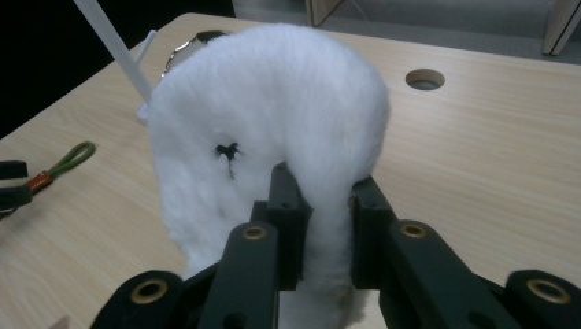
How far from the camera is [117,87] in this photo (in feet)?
1.70

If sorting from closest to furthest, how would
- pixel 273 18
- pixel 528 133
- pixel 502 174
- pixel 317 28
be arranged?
pixel 502 174 < pixel 528 133 < pixel 317 28 < pixel 273 18

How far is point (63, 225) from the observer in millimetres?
344

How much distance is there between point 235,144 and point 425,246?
0.08 metres

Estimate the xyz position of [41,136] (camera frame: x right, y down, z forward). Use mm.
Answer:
(-389, -44, 463)

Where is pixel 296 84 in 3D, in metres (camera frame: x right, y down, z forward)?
(0.002, -0.024, 0.089)

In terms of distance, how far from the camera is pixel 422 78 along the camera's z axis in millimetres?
423

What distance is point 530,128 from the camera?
1.049ft

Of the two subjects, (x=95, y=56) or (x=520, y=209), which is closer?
(x=520, y=209)

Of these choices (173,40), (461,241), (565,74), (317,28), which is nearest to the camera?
(461,241)

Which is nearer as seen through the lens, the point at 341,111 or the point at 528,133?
the point at 341,111

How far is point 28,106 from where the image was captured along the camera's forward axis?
0.75m

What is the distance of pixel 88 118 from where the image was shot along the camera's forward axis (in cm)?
47.2

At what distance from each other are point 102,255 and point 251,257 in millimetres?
321

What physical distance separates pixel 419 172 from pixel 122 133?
0.40 m

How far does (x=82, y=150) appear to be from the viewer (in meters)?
0.42

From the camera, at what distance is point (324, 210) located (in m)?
0.09

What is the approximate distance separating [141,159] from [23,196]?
0.429 feet

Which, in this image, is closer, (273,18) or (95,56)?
(95,56)

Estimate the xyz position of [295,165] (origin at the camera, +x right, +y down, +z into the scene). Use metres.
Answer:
(0.002, 0.000, 0.093)

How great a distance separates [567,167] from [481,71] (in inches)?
6.51

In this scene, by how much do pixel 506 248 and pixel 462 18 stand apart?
5.914 ft

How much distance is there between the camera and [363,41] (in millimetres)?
479
